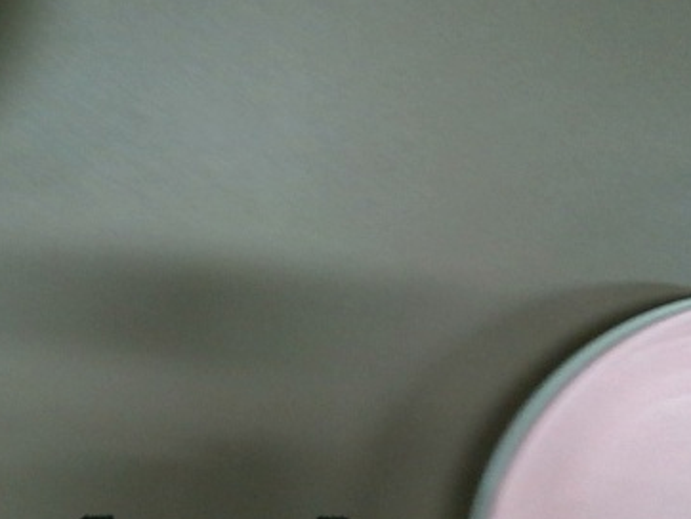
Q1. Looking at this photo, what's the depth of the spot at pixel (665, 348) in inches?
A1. The spot at pixel (665, 348) sits about 10.9 inches away.

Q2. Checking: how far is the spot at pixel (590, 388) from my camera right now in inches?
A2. Close to 10.8 inches.

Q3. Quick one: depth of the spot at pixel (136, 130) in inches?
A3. It's 9.7 inches away.

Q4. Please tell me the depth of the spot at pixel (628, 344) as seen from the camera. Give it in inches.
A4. It's 10.5 inches away.

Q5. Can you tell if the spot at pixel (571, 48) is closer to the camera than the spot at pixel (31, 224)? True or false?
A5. false

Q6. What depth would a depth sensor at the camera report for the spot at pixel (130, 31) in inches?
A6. It's about 9.6 inches away.

